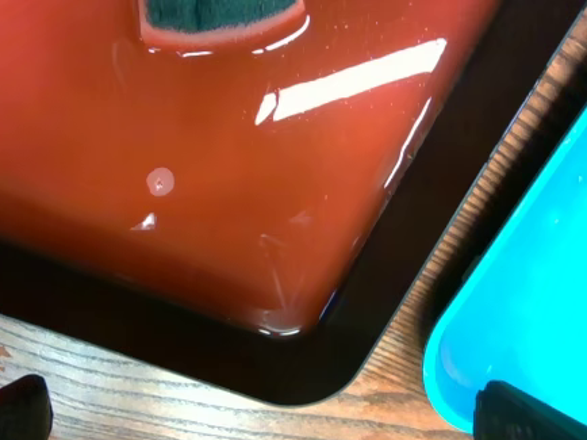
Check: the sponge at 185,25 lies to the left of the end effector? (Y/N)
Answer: Y
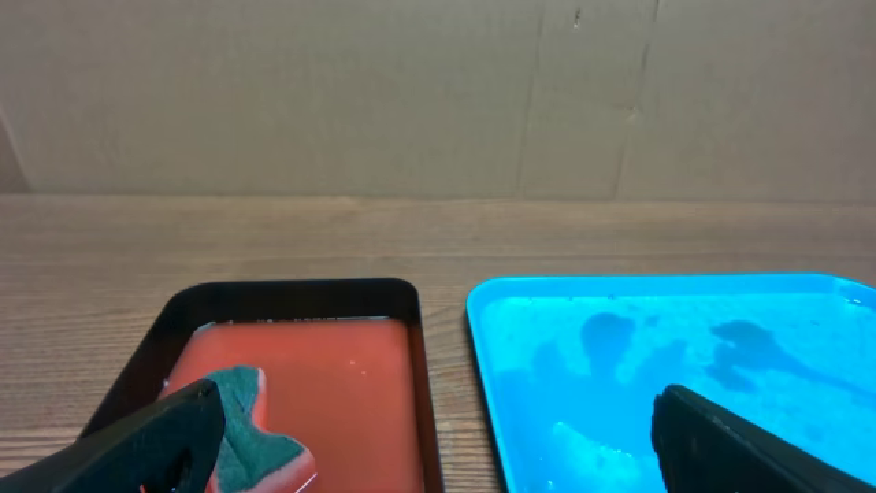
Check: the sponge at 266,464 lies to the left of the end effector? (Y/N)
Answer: Y
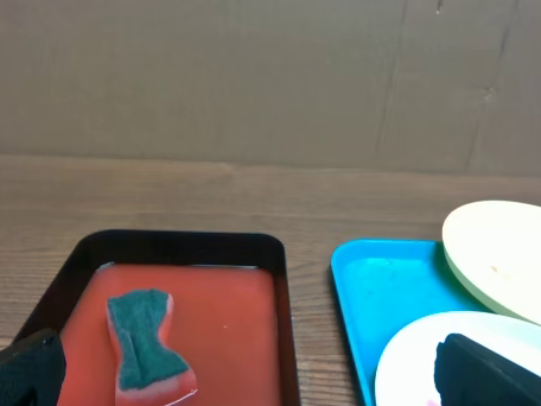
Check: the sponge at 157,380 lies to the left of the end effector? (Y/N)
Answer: Y
